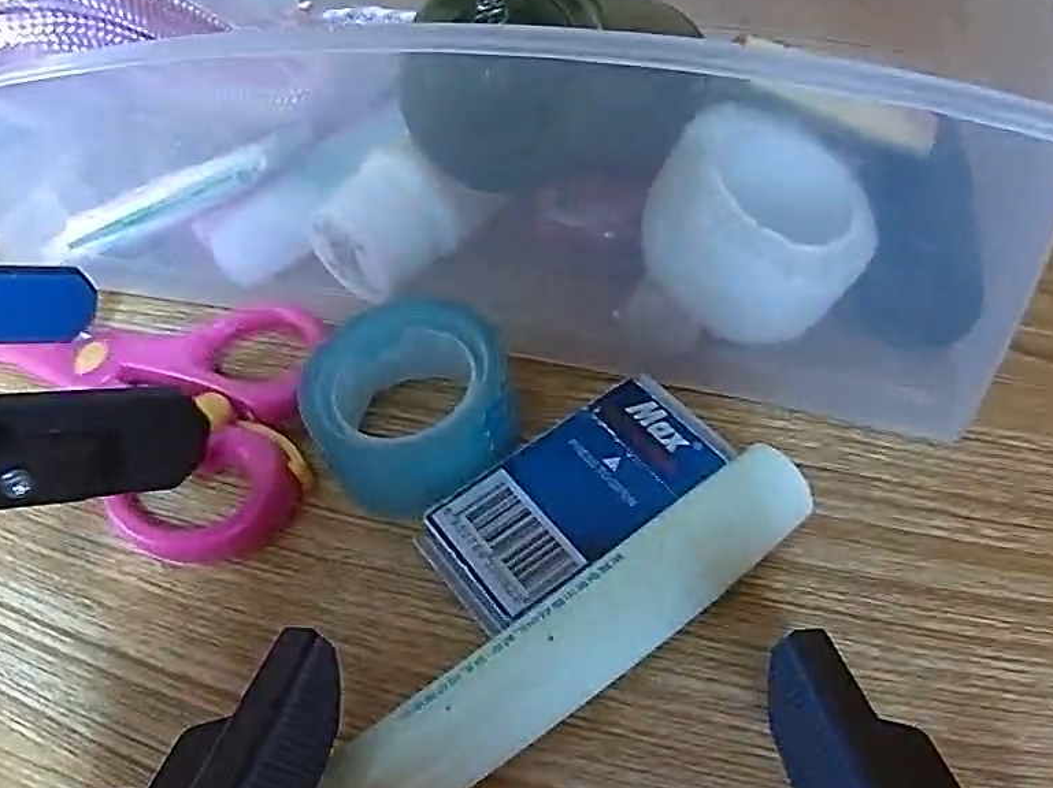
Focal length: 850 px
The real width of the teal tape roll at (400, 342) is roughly 4cm.
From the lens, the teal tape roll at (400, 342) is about 16cm away.
